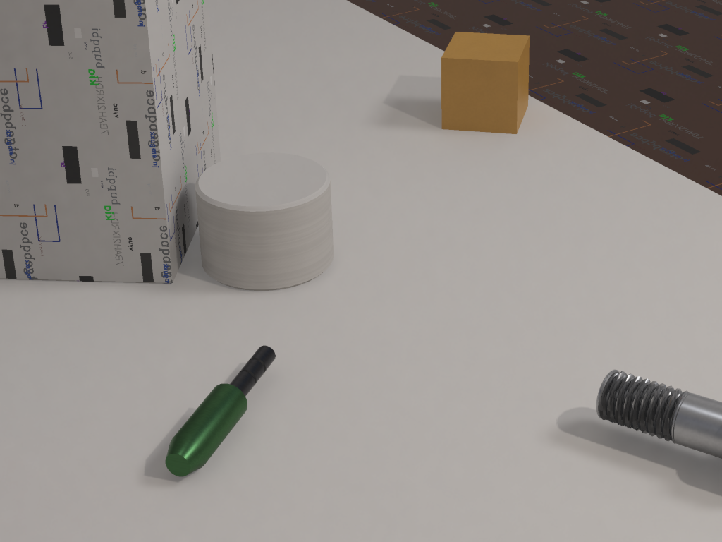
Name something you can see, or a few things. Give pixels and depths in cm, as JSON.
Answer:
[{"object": "block", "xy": [485, 82], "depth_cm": 67.4}]

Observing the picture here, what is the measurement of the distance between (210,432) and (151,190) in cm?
11.8

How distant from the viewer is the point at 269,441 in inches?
18.97

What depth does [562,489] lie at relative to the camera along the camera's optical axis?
1.495 feet

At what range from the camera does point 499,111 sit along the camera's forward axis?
67.9cm

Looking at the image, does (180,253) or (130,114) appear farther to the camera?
(180,253)

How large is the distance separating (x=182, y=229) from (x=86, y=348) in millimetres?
71

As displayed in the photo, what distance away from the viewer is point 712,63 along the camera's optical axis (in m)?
2.544

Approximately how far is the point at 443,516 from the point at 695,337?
129 millimetres

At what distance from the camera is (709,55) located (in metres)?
2.575

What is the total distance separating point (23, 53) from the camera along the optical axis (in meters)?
0.535

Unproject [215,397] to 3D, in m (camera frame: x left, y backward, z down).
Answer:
(0.044, -0.482, 0.038)

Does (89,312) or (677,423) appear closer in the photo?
(677,423)

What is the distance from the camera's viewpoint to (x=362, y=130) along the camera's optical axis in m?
0.691

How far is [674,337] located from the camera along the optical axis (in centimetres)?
52.8

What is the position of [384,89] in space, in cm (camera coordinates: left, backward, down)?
(-1.1, -73.2, -8.3)

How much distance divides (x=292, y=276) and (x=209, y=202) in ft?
0.129

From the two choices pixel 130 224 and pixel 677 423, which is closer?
pixel 677 423
